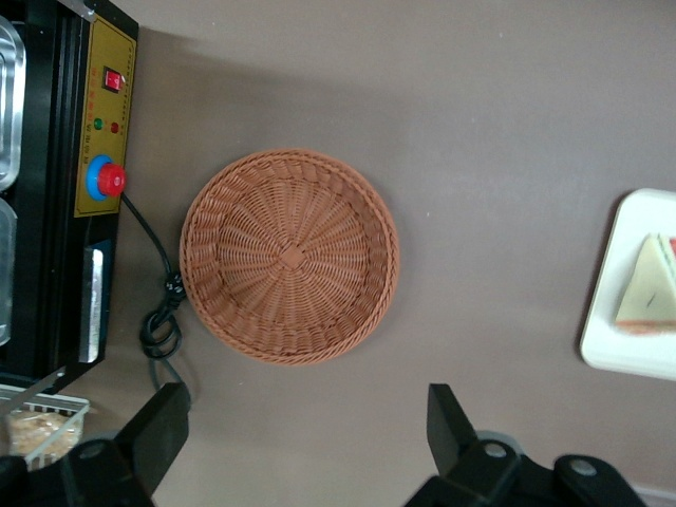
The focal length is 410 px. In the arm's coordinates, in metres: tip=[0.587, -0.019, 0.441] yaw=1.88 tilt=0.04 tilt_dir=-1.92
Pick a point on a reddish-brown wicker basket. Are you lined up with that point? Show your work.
Reddish-brown wicker basket: pixel (288, 256)
Going straight down, the gripper lands at: (339, 253)
Offset right in the image ≈ -0.072 m
Offset up in the image ≈ -0.003 m
Image right, in the arm's axes = (cos(yaw), sin(yaw)) = (cos(1.88), sin(1.88)) = (-0.304, 0.953)
Image up, in the arm's axes = (-sin(yaw), cos(yaw)) = (-0.953, -0.304)
Move = offset right × image right + offset up × image up = -0.072 × (-0.304, 0.953) + (-0.003) × (-0.953, -0.304) = (0.025, -0.068) m
Target = tip + move = (0.587, -0.019) + (0.025, -0.068) = (0.612, -0.087) m
Length of the move = √(0.025² + (-0.068)²) = 0.072 m
Lined up (within 0.02 m)? 0.072 ≥ 0.02, so no
